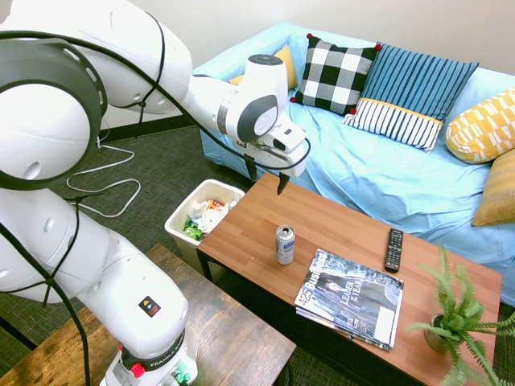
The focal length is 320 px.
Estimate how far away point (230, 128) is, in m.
0.585
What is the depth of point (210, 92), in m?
0.595
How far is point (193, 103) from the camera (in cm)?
59.9
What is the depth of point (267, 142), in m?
0.696
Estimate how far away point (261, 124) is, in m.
0.585
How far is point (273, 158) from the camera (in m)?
0.749
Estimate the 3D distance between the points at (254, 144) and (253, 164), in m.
0.077
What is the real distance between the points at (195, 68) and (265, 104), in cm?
20.8
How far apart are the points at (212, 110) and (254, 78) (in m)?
0.096
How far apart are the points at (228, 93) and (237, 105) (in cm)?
3.5
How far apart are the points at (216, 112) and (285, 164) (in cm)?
21.8
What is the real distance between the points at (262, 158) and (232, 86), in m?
0.216
